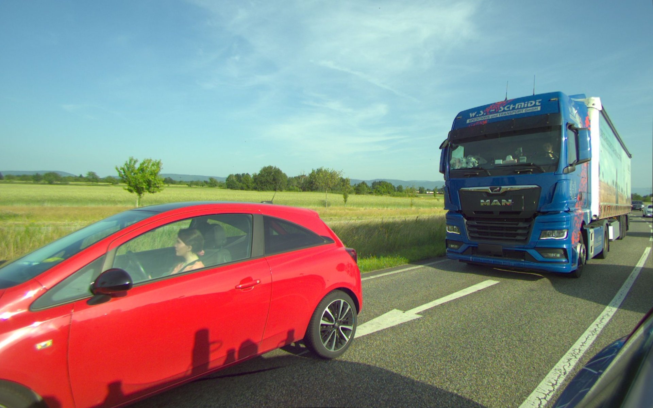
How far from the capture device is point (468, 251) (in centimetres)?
741

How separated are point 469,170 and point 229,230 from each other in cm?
612

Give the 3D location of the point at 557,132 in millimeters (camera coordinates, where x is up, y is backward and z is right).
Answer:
(1229, -6368, 4443)

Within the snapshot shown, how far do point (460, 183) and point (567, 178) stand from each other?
1.94 metres

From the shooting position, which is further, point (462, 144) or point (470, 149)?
point (470, 149)

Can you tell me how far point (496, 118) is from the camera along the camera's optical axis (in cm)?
722

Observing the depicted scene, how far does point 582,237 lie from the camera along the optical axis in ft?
22.9

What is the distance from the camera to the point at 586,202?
7025 mm

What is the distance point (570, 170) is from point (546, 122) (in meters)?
0.98

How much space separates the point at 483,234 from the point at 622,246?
8438 mm

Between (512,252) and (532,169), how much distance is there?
5.36 ft

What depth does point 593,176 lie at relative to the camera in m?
7.78

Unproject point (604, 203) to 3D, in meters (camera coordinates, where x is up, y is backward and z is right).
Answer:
(-0.09, -8.33, 6.97)

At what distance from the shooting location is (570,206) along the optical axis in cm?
620

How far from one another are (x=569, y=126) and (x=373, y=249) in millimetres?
6084

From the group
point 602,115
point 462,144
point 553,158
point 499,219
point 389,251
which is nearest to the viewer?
point 553,158

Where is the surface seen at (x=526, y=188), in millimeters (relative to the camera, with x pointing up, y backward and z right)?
(224, -6553, 3966)

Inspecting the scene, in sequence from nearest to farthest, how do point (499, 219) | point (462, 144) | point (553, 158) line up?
point (553, 158)
point (499, 219)
point (462, 144)

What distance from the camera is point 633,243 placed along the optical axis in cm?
1236

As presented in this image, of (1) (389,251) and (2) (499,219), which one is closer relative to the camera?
(2) (499,219)

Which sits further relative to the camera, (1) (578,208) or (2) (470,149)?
(2) (470,149)

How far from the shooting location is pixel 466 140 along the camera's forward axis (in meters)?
7.82

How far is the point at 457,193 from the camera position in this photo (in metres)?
7.57
